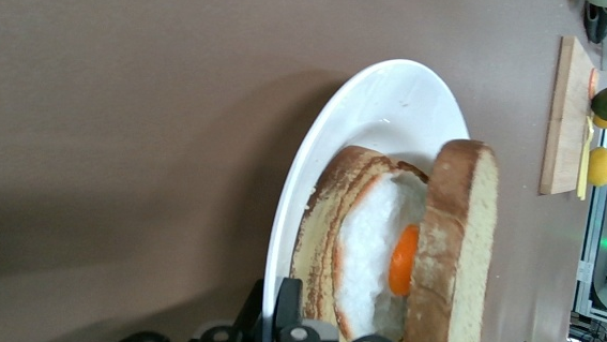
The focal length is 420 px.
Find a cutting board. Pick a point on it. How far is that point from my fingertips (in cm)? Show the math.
Where the fingertips would meet: at (274, 303), depth ≈ 16.4 cm
Cutting board: at (571, 103), depth ≈ 64.1 cm
Forward = object depth − fingertip depth = 64.1 − 16.4 = 47.7 cm
Right of the fingertips ≈ 43.3 cm
Down from the fingertips ≈ -12.9 cm
Straight-line distance = √(forward² + right² + down²) = √(47.7² + 43.3² + (-12.9)²) = 65.7 cm
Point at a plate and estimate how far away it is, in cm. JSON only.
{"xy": [395, 109], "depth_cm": 20.7}
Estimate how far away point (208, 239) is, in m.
0.16
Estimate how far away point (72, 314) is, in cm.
12.8
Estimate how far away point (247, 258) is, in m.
0.18
